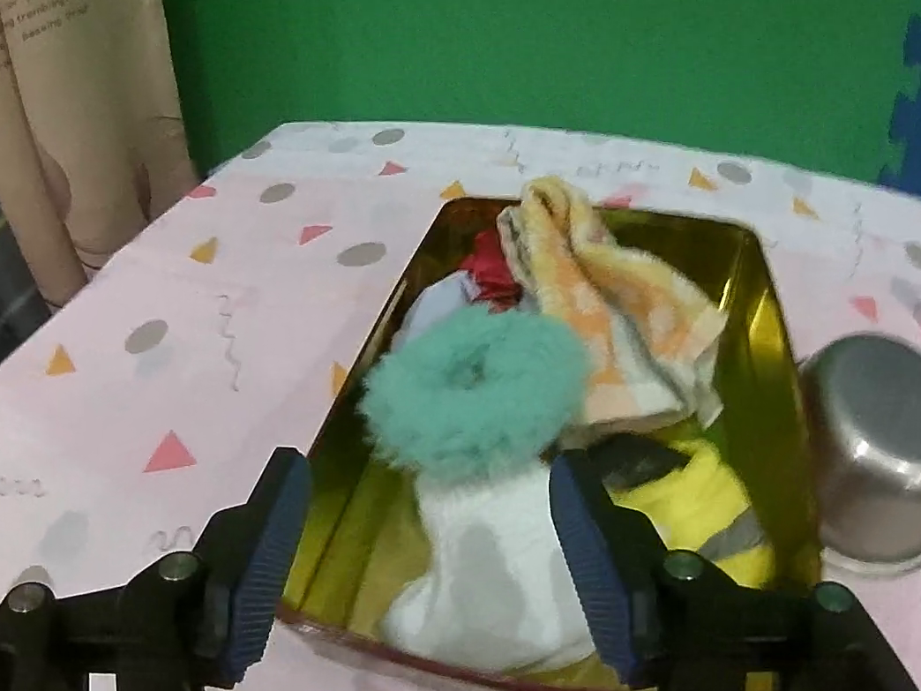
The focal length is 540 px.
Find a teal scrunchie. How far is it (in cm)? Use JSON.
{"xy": [467, 400], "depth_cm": 17.9}
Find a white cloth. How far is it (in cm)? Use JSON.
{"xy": [497, 603], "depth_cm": 14.9}
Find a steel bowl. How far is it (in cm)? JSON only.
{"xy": [889, 431], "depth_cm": 15.7}
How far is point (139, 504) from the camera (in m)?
0.22
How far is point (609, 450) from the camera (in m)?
0.21
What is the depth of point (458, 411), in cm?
17.6
